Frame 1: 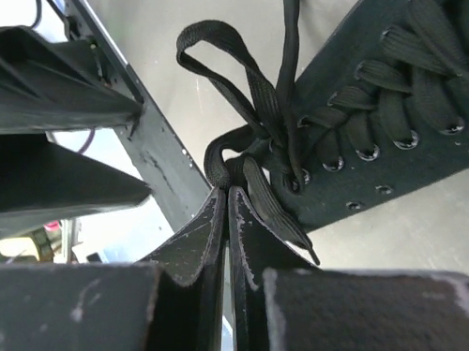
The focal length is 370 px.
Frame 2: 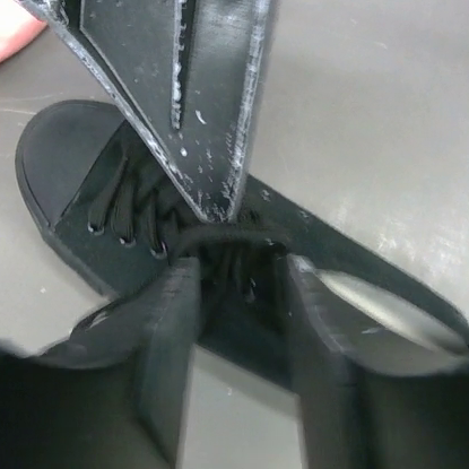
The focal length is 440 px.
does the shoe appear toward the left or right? left
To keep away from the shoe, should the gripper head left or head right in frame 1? left
